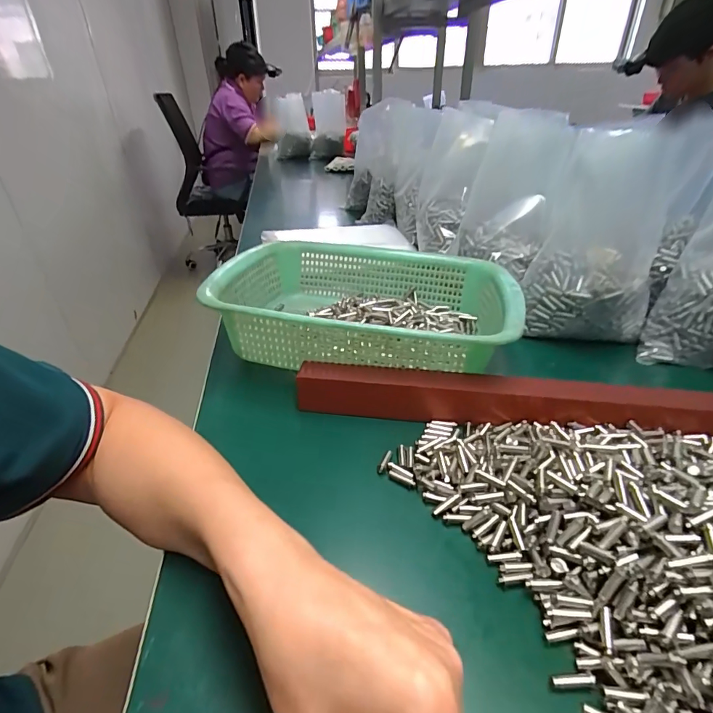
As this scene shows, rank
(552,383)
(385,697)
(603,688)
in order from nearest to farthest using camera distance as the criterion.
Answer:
(385,697) → (603,688) → (552,383)

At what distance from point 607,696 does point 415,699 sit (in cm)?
11.6

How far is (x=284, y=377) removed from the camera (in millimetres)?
413

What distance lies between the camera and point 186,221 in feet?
8.16

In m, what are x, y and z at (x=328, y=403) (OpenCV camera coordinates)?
(-0.024, 0.041, 0.367)

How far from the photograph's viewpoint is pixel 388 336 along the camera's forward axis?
13.87 inches

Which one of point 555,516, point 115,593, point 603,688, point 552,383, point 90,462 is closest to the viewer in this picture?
point 603,688

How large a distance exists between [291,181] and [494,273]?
1.42 meters

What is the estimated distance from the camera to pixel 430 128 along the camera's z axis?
0.75 m

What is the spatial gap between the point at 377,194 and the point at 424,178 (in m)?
0.13

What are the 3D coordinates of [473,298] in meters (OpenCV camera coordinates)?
(0.141, -0.071, 0.513)

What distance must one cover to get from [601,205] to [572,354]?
177mm

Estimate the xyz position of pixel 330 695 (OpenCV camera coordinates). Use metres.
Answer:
(-0.009, 0.121, 0.151)

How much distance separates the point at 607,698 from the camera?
19.4 centimetres

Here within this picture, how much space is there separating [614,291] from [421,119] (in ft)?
1.60

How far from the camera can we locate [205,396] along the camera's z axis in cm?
39.6

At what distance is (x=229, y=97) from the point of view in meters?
2.15

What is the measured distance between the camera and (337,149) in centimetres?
155.3

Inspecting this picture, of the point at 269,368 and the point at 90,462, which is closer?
the point at 90,462

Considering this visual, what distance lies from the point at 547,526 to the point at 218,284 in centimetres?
34.2

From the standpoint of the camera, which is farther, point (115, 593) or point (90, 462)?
point (115, 593)

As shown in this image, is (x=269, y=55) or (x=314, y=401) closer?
(x=314, y=401)

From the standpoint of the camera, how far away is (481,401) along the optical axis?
34.9 centimetres
